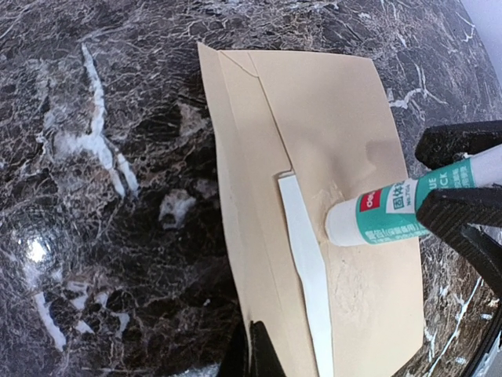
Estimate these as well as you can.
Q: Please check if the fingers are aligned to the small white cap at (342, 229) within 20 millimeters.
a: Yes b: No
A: b: No
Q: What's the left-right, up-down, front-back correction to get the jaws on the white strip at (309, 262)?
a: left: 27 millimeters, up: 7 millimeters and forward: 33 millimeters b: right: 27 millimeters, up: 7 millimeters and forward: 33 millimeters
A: b: right: 27 millimeters, up: 7 millimeters and forward: 33 millimeters
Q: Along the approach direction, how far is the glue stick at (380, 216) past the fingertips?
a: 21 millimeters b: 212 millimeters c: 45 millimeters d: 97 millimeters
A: a: 21 millimeters
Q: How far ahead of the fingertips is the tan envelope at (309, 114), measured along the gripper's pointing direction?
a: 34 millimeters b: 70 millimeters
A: b: 70 millimeters
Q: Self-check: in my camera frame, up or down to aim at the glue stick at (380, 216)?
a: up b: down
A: a: up
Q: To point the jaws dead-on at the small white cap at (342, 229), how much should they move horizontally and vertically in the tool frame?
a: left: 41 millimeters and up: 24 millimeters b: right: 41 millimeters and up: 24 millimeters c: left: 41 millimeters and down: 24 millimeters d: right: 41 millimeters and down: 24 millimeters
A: b: right: 41 millimeters and up: 24 millimeters
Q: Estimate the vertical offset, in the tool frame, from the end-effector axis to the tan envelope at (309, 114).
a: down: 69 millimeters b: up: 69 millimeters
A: b: up: 69 millimeters
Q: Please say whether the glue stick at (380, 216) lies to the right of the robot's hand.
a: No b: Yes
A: b: Yes
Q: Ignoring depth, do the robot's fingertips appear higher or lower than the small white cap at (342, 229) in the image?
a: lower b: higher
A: a: lower
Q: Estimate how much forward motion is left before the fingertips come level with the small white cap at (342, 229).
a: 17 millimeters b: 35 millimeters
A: b: 35 millimeters
